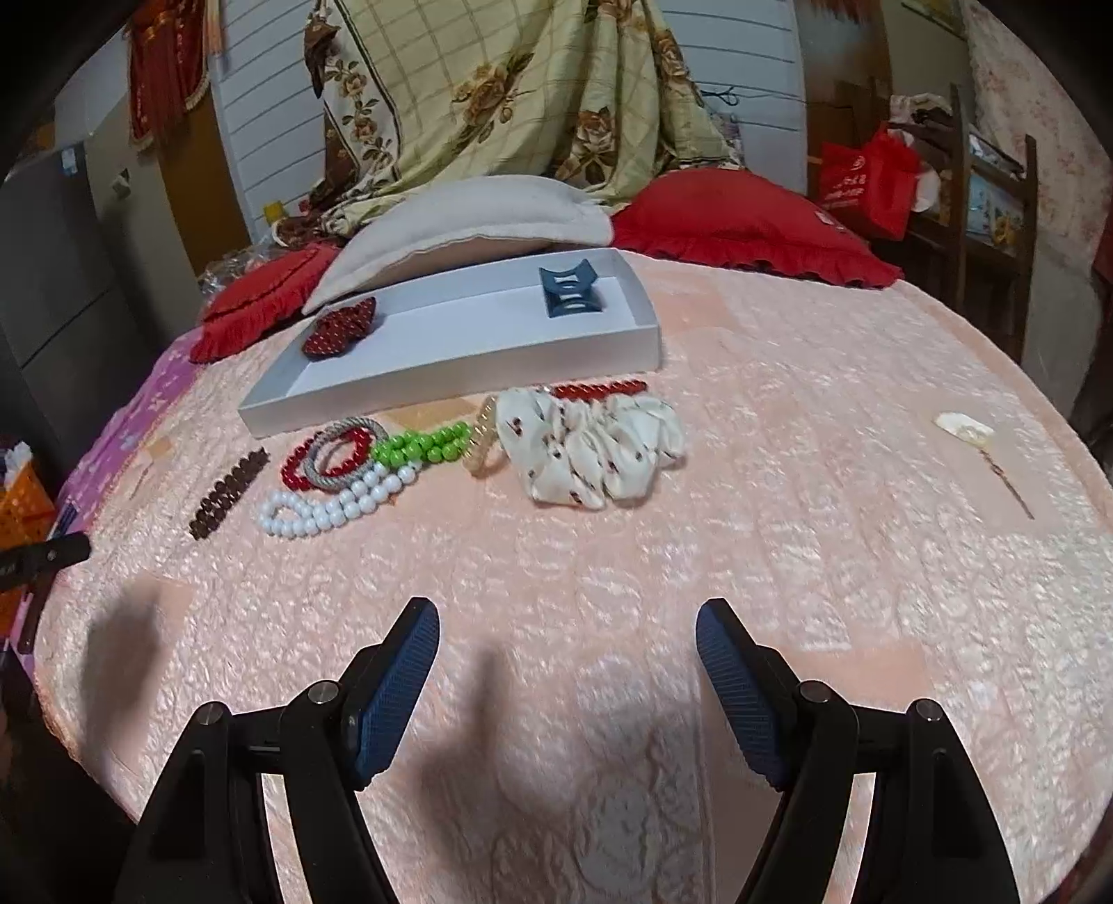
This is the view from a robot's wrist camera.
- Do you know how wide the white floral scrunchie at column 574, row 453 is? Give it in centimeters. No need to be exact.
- roughly 8cm
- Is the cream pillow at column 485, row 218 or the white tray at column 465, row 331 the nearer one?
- The white tray is nearer.
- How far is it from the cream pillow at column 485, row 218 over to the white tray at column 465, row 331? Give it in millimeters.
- I get 203mm.
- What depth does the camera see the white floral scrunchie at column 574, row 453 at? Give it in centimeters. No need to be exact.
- 19cm or so.
